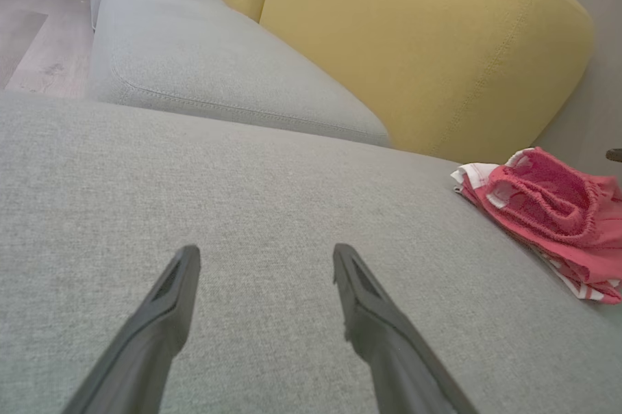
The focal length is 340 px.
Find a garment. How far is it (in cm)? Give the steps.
Pixel: (561, 209)
Opposite edges: (530, 245), (592, 176)
Size in the image = √((592 − 530)² + (245 − 176)²) = 93 px
Real size ≈ 8.1 cm
Distance = focal length × real size ÷ size in the image = 340 × 8.1 ÷ 93 = 29.6 cm
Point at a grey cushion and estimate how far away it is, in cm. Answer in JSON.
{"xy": [19, 202], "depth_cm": 15.9}
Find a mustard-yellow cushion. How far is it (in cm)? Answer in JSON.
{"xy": [454, 44], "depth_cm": 62.8}
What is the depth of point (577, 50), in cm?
61.2
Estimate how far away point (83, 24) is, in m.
1.78
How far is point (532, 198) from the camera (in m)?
0.30
